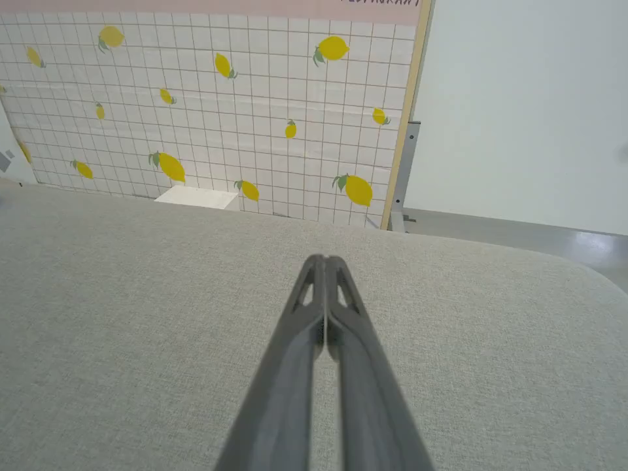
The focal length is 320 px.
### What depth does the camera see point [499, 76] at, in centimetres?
86.3 centimetres

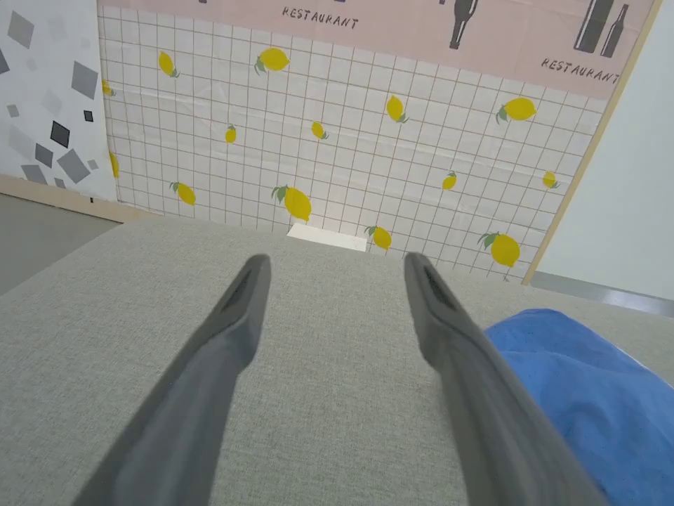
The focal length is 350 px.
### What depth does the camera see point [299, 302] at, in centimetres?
33.5 centimetres

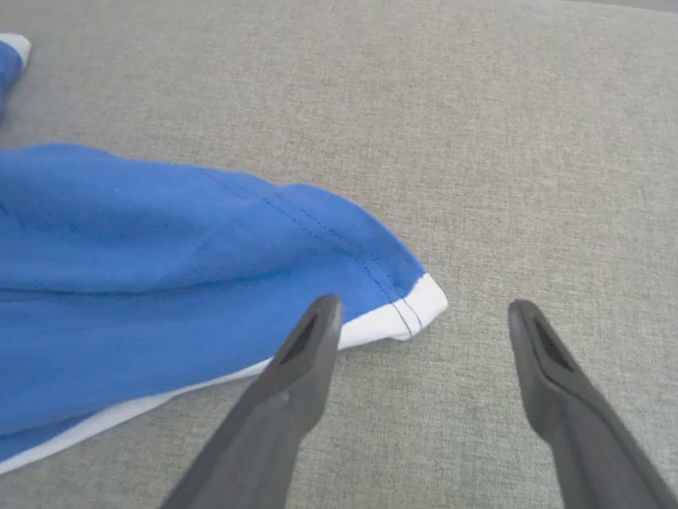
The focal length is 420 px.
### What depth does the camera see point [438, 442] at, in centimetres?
15.1 centimetres

